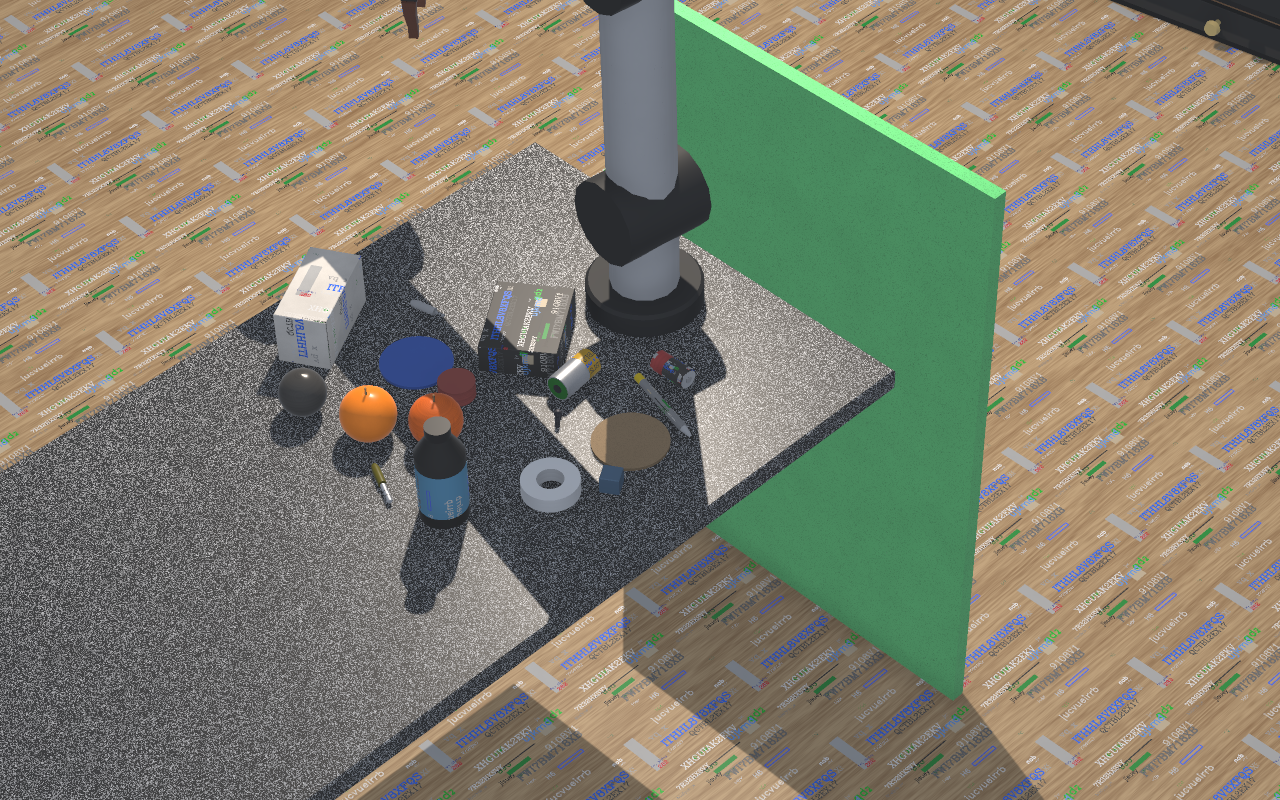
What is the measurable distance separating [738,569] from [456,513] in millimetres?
998

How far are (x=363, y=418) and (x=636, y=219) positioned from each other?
1.271 ft

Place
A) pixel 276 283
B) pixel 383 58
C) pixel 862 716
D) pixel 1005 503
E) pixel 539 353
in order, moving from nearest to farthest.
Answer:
pixel 539 353, pixel 862 716, pixel 1005 503, pixel 276 283, pixel 383 58

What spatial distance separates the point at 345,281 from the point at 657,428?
416 millimetres

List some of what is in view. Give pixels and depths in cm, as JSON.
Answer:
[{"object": "coaster", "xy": [415, 362], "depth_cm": 349.8}, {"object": "bottle", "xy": [441, 476], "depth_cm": 324.7}]

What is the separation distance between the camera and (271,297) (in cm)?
466.4

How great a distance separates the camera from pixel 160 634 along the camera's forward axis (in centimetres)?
319.8

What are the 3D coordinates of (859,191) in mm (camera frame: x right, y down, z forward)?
(267, -254, 3609)

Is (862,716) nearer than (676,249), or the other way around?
(676,249)

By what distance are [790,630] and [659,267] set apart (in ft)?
2.700

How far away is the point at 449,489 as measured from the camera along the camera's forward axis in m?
3.263

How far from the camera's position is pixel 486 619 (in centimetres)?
320.5

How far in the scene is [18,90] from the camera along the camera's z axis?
199.30 inches

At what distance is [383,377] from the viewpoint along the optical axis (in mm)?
3485

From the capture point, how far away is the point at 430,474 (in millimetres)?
3247

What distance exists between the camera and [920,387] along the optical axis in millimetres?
3723

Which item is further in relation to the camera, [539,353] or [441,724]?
[441,724]

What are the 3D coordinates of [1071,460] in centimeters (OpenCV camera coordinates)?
(63.6, 8.9, 437.0)
